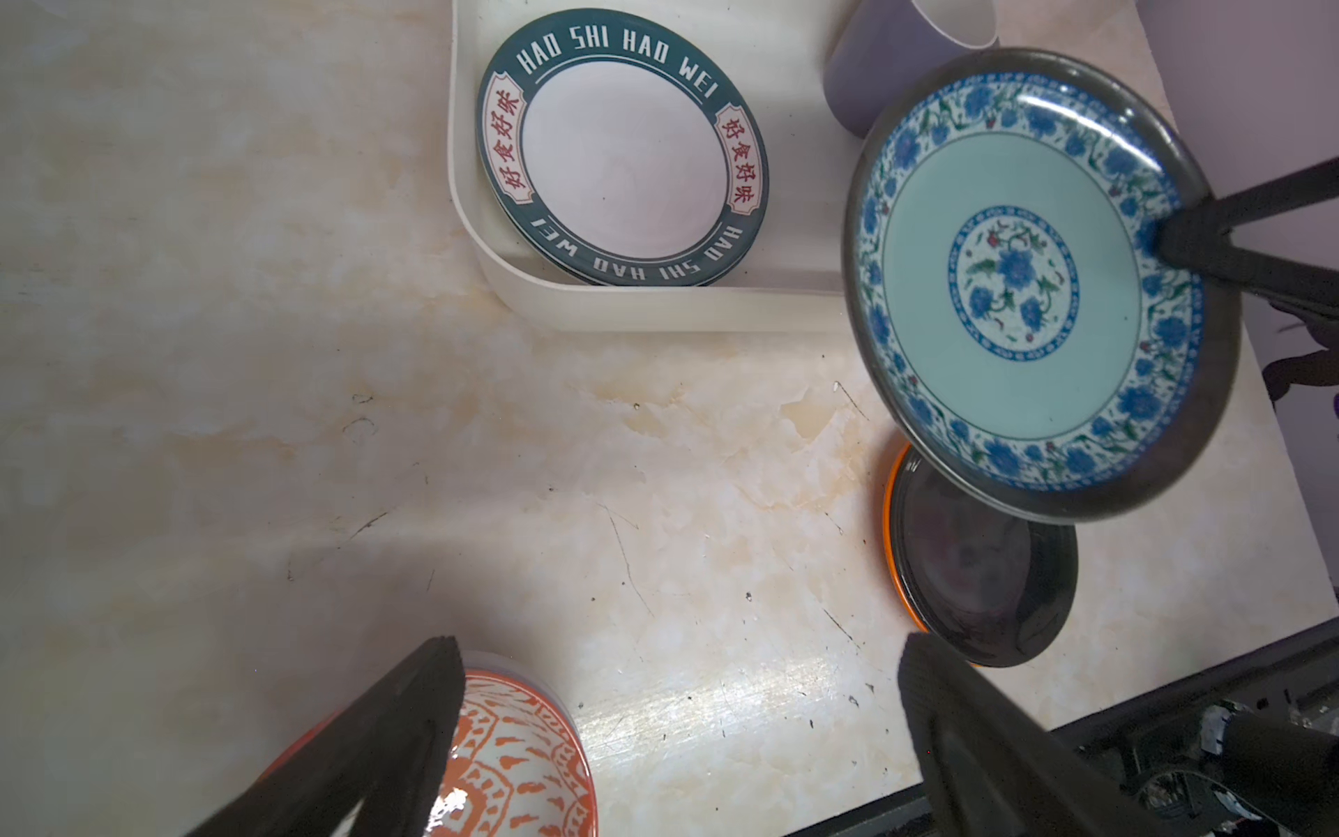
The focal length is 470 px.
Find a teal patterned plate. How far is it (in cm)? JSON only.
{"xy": [1029, 326], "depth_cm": 17.1}
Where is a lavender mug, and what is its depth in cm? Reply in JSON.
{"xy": [904, 36], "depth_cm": 30.6}
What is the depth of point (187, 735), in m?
0.197
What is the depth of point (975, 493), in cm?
14.6
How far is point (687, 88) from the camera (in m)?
0.317
